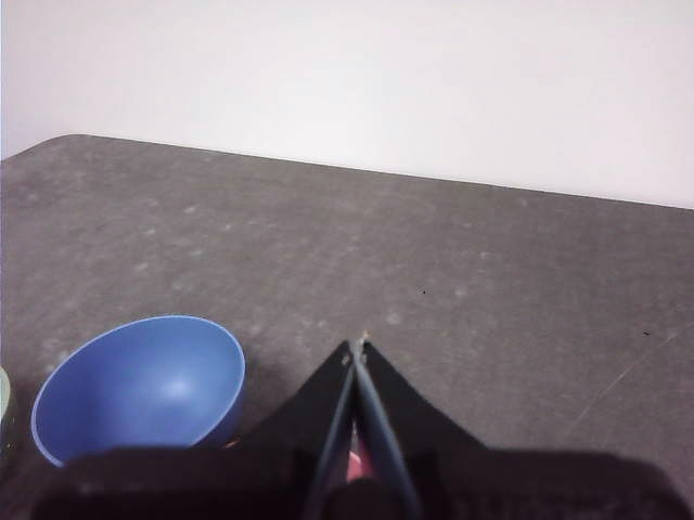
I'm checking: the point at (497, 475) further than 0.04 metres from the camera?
yes

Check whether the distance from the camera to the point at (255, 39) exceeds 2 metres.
no

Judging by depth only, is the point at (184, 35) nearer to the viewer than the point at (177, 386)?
no

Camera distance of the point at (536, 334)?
From the look of it, the point at (536, 334) is 0.50 metres from the camera.

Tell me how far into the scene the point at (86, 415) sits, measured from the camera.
The z-distance from the camera to the point at (86, 415) is 0.38 metres.

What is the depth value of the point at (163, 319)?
The image puts the point at (163, 319) at a depth of 0.42 metres.

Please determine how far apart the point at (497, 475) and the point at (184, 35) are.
The vector from the point at (497, 475) to the point at (184, 35) has a length of 0.89 metres.

